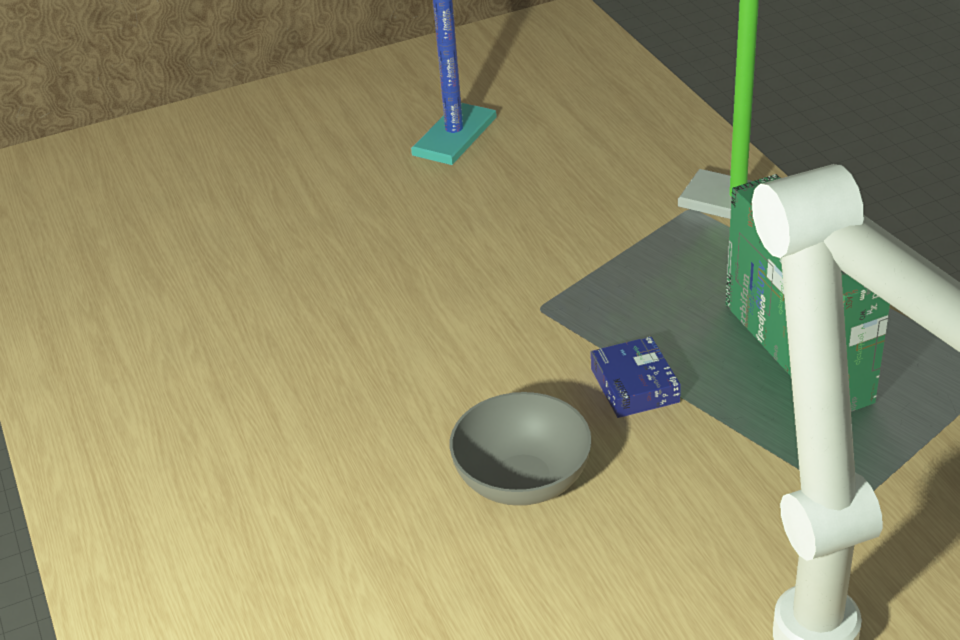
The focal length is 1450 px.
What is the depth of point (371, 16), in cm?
211.8
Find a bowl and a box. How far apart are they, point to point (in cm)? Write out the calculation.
Bowl: pixel (520, 447), depth: about 148.2 cm
Box: pixel (635, 377), depth: about 151.8 cm
Gap across the image: about 14.0 cm
Depth gap = 151.8 - 148.2 = 3.6 cm
Distance = sqrt(gap across the image^2 + depth gap^2) = sqrt(14.0^2 + 3.6^2) = 14.5 cm
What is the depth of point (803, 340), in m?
1.101
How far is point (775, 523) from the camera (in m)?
1.388
